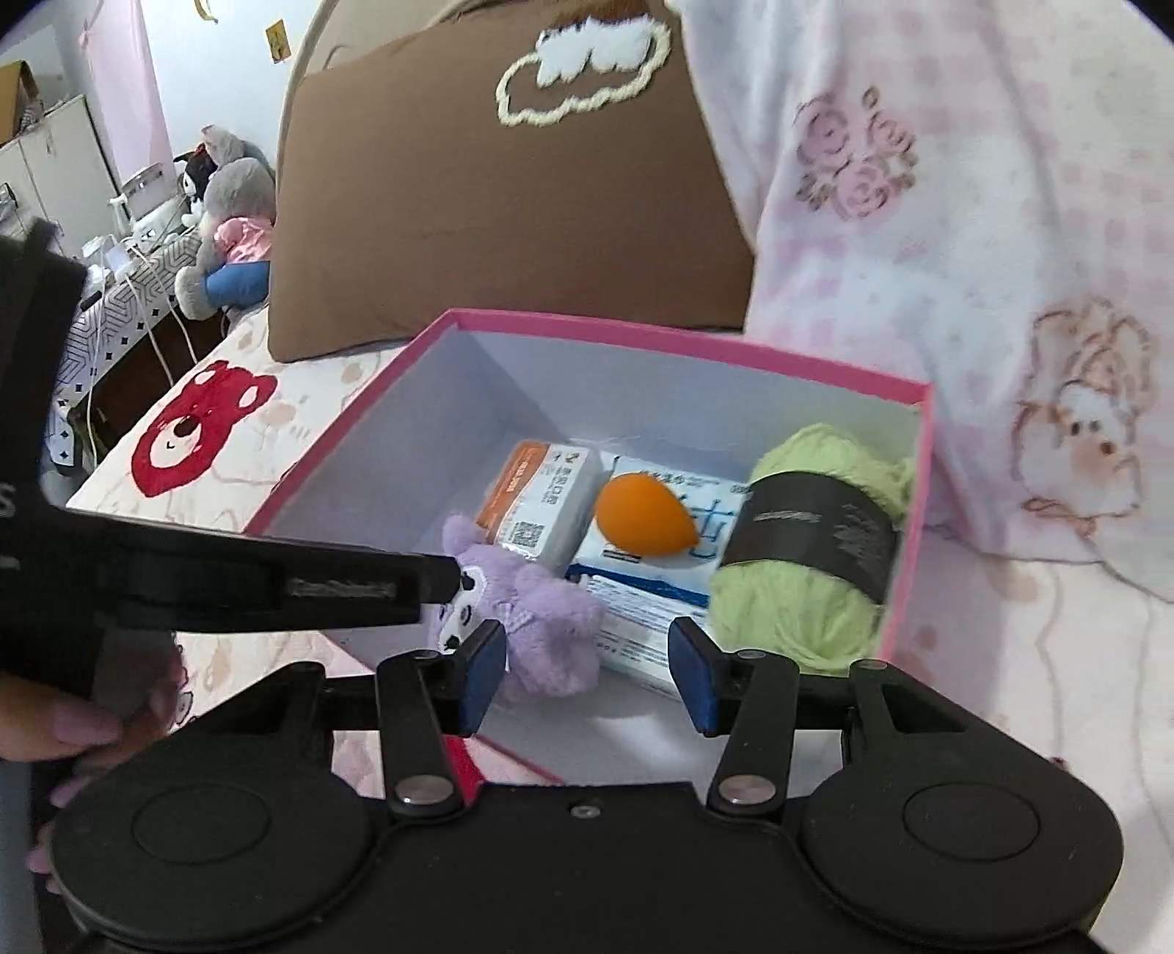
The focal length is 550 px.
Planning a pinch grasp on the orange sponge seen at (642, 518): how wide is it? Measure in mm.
Somewhere near 49 mm.
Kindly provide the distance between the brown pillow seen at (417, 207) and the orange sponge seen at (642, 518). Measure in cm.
The distance is about 36.0 cm.
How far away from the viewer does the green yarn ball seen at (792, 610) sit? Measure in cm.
19.0 cm or so.
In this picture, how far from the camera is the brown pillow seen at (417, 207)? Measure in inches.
Somewhere near 16.5 in.
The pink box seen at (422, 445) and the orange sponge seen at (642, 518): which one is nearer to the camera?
Looks like the orange sponge.
